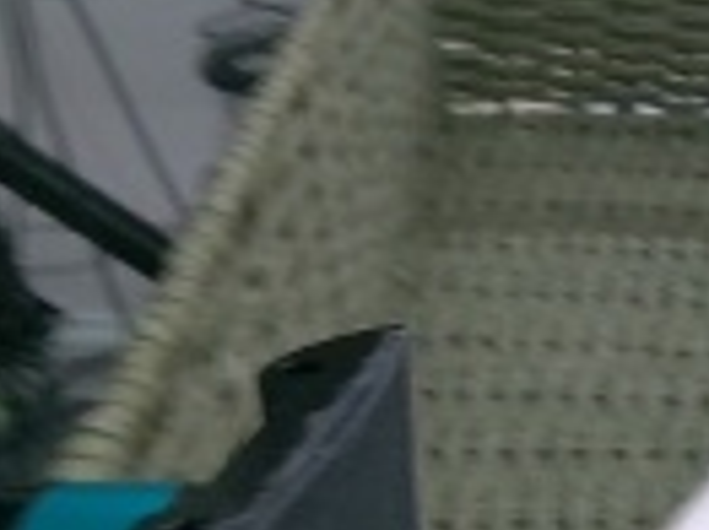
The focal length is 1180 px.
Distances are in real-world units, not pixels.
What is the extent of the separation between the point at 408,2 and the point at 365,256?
0.364 feet

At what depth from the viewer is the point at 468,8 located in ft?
1.49

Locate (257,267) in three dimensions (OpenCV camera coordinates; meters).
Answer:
(-0.017, 0.001, 0.239)

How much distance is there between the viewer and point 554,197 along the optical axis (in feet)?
1.40

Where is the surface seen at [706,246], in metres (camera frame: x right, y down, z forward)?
(0.119, -0.007, 0.391)

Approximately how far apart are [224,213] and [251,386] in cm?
3.4

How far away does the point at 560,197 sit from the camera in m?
0.42

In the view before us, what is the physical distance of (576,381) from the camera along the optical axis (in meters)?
0.34

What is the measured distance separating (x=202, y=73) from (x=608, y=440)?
5.755 ft

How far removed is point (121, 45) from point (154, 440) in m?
2.02

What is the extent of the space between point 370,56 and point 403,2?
0.06 m

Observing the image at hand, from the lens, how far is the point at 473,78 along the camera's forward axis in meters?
0.47

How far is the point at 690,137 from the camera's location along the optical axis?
449 millimetres

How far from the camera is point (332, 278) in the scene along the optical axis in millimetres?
296

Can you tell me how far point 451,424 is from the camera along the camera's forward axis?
33.7 cm

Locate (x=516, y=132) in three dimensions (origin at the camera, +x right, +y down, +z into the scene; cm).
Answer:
(6.4, -5.2, 46.6)

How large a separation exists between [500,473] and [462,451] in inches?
0.53

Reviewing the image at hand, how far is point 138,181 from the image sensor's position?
1806 mm
